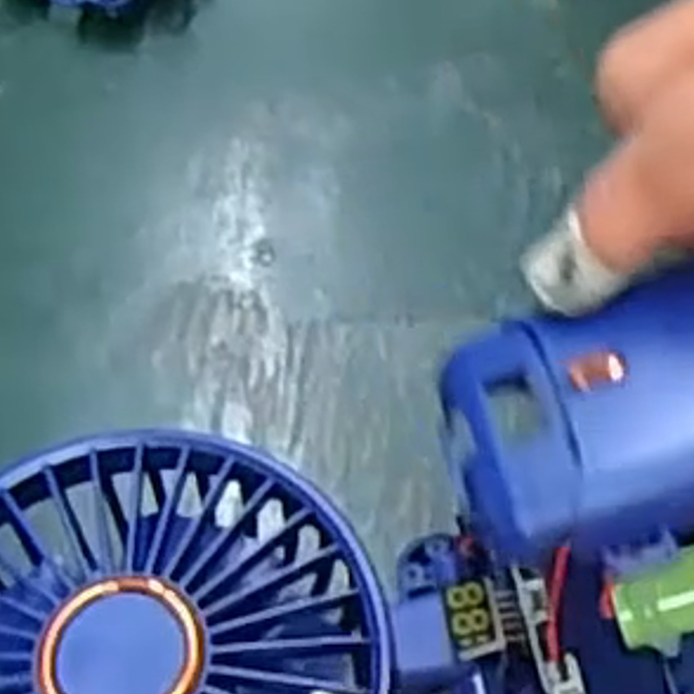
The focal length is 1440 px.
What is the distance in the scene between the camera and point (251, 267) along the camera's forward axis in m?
0.330

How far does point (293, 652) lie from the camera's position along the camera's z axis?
24.0 cm

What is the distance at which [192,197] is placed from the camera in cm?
34.1

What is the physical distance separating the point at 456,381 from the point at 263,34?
0.161 meters

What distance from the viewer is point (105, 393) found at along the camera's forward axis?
0.311 m

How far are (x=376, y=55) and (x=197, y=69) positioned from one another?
0.046 m

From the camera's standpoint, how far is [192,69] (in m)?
0.363

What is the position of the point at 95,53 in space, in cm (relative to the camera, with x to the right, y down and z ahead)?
(-6.5, -7.6, 36.6)

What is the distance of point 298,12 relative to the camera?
37.0 centimetres

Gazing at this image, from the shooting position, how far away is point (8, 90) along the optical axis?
1.173 feet

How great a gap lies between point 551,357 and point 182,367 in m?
0.114

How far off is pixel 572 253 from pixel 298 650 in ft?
0.259

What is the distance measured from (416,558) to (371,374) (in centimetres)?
5.9

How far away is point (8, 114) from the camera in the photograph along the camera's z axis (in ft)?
1.160

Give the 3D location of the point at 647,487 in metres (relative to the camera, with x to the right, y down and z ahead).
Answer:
(0.045, 0.021, 0.217)

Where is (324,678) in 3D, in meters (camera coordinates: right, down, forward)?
(-0.004, 0.053, 0.238)

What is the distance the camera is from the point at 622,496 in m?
0.218
